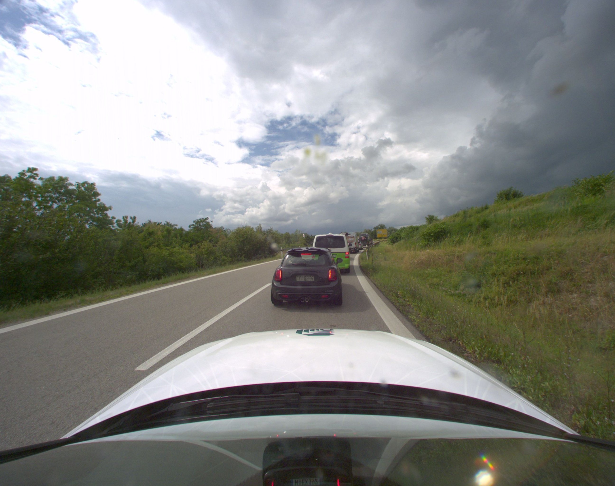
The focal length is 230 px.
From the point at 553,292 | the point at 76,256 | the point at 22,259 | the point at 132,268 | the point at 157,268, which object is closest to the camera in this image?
the point at 553,292

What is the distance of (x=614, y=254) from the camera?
5571mm

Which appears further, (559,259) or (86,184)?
(86,184)

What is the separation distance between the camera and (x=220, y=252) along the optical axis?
24.4m

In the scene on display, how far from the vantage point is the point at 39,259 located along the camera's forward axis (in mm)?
8656

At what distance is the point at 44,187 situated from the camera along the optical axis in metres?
16.2

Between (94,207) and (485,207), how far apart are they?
40.6 meters

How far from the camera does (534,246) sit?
27.8 ft

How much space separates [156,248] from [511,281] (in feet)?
66.2

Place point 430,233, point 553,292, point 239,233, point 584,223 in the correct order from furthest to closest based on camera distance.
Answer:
point 239,233
point 430,233
point 584,223
point 553,292

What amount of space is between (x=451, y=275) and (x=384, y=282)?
3290 millimetres

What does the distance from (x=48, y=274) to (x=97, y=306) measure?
6.57 m

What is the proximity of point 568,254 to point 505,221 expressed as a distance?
12.9 m

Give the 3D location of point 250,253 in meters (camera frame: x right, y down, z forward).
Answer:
(-8.00, 1.48, 30.15)

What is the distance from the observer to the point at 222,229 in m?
77.3

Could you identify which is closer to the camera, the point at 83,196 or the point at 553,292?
the point at 553,292

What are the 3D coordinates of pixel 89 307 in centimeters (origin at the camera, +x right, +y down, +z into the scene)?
(-552, 162, 571)

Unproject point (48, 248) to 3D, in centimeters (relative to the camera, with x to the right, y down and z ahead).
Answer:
(-1063, 29, 930)

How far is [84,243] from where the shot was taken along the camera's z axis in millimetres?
10610

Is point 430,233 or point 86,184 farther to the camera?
point 430,233

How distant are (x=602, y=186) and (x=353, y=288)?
69.3ft

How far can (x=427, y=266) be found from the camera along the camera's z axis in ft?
40.4

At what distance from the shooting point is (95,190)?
17.4 m
